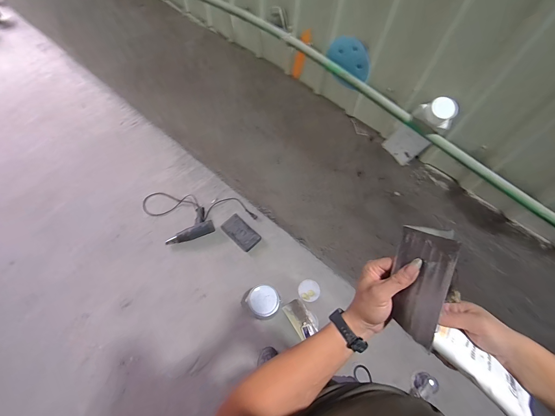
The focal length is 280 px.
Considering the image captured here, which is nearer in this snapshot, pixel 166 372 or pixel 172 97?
pixel 166 372

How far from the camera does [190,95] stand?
126.6 centimetres

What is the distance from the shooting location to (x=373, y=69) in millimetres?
621

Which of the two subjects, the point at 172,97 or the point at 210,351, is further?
the point at 172,97

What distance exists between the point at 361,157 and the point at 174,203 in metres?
1.230

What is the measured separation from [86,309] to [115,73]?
4.552 feet

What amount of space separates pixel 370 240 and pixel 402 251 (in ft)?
2.379

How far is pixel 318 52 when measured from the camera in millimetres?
698

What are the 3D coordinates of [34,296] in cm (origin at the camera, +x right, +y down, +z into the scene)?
(-117.3, 42.9, 135.5)

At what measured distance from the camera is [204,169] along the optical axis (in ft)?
6.045

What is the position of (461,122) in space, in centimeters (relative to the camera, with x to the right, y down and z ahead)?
(38.4, -18.0, 58.5)

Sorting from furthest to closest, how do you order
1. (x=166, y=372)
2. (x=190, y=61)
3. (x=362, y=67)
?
(x=166, y=372)
(x=190, y=61)
(x=362, y=67)

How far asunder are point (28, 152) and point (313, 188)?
190.2 cm

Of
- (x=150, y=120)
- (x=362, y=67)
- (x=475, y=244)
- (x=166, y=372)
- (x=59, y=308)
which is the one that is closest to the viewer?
(x=362, y=67)

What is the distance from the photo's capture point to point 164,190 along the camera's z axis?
1749 mm

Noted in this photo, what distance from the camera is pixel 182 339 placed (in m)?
1.296

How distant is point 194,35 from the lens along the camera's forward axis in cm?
98.9

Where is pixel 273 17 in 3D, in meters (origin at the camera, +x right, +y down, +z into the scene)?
(-0.010, -0.490, 0.718)

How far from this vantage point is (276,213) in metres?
1.529

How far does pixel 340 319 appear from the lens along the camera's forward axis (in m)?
0.413

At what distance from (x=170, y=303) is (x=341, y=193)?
3.246 feet

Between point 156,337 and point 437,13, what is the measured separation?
1.490 m

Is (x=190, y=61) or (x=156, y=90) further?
(x=156, y=90)
